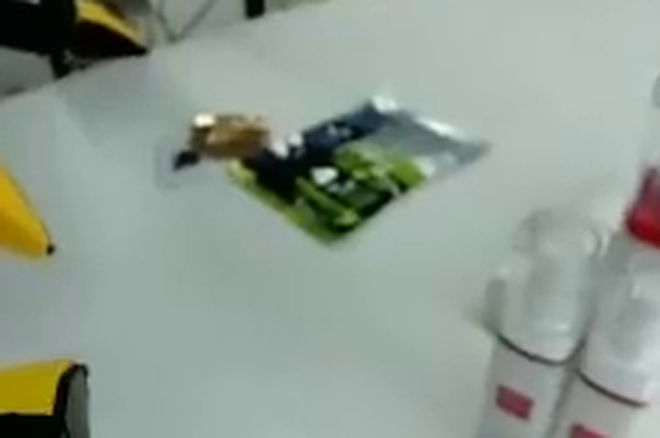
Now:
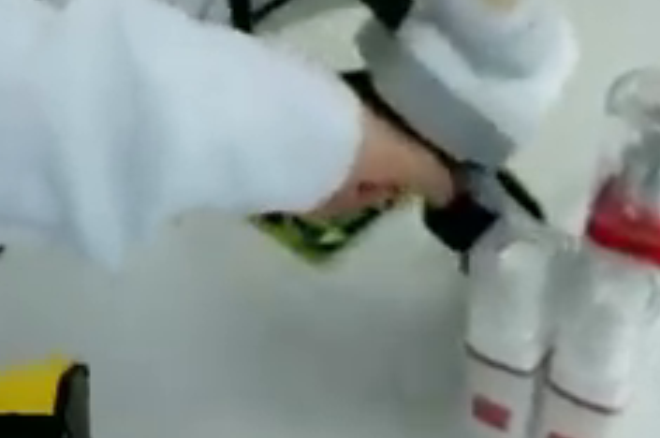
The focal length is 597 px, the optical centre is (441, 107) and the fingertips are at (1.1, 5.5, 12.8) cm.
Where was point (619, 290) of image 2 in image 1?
[656, 284]
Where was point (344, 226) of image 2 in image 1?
[358, 208]
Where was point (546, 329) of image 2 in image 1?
[581, 320]
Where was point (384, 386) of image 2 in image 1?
[399, 372]
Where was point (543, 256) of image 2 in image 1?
[580, 247]
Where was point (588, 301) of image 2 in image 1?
[625, 294]
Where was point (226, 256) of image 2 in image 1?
[238, 233]
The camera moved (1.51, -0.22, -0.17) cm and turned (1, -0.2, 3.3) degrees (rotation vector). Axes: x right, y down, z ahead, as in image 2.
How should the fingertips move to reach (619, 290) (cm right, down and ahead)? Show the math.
Same point in image 1: (656, 284)
Lens distortion: too large to triangulate
Estimated depth ≈ 15.9 cm
Right of the camera ≈ 5.0 cm
Down from the camera ≈ 5.2 cm
From the fingertips = (right, down, depth) - fingertips = (5.0, 5.2, 15.9) - (1.1, 5.5, 12.8) = (3.9, -0.3, 3.1) cm
Is that point where the fingertips would close? no
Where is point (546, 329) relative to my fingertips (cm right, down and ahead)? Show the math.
Same point in image 1: (581, 320)
Lens distortion: large, but it mostly cancels out here
Corrected for the turn = (581, 320) rotated by (-1, 0.2, -3.3) degrees = (597, 323)
Disparity in x = 597 - 546 = 51 px
Pixels from centre = 597 - 441 = 156 px
Depth = (focal length × move right - pixels from centre × move ahead) / disparity = (597 × 1.51 - 156 × (-0.17)) / 51 = (901.47 - (-26.52)) / 51 = 927.99 / 51 = 18.2 cm
Right of the camera ≈ 3.4 cm
Down from the camera ≈ 7.2 cm
From the fingertips = (right, down, depth) - fingertips = (3.4, 7.2, 18.2) - (1.1, 5.5, 12.8) = (2.3, 1.7, 5.4) cm
Is that point where the fingertips would close? no
